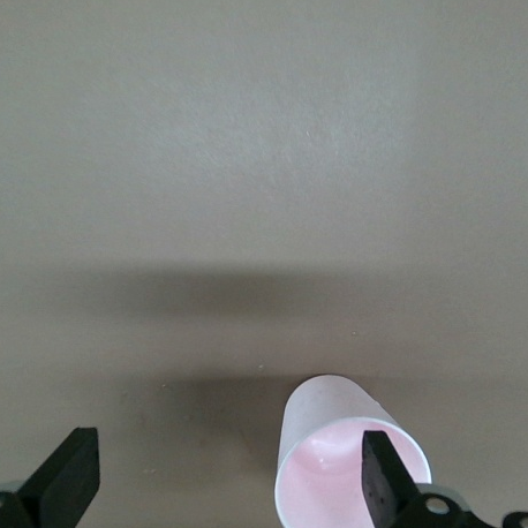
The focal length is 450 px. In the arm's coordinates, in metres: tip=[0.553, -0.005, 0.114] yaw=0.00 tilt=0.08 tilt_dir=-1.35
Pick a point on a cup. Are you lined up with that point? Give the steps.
Cup: at (332, 455)
Spot straight below the gripper: (240, 336)
Gap right in the picture ≈ 0.058 m
Gap up in the picture ≈ -0.079 m
Picture right, in the arm's axes = (cos(yaw), sin(yaw)) = (cos(0.00), sin(0.00)) = (1.000, 0.000)
Picture up, in the arm's axes = (-sin(yaw), cos(yaw)) = (0.000, 1.000)
Move = gap right × picture right + gap up × picture up = 0.058 × (1.000, 0.000) + (-0.079) × (0.000, 1.000) = (0.058, -0.079) m
Target = tip + move = (0.553, -0.005) + (0.058, -0.079) = (0.611, -0.084) m
Distance to move = √(0.058² + (-0.079)²) = 0.098 m
Lined up (within 0.02 m)? 0.098 ≥ 0.02, so no
